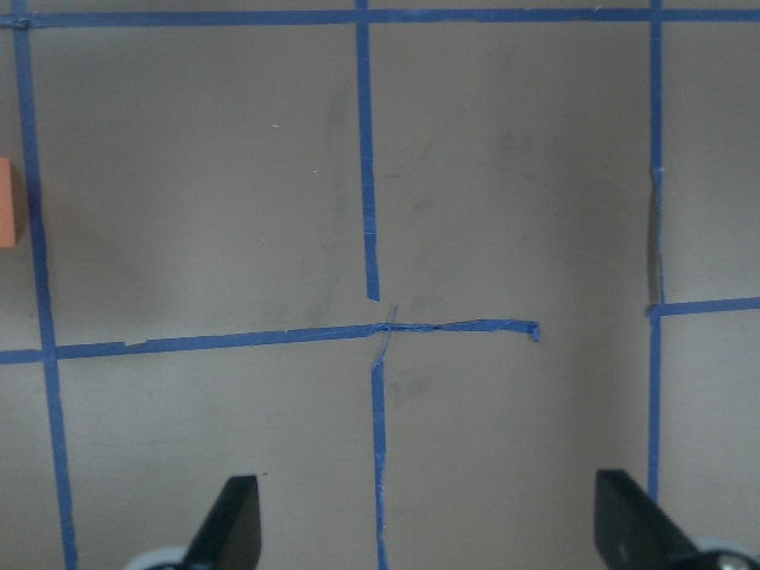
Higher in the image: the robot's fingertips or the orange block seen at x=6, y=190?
the orange block seen at x=6, y=190
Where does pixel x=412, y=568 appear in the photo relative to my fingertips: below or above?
below
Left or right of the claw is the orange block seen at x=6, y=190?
left
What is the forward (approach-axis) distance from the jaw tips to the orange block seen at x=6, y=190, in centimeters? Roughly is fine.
24 centimeters
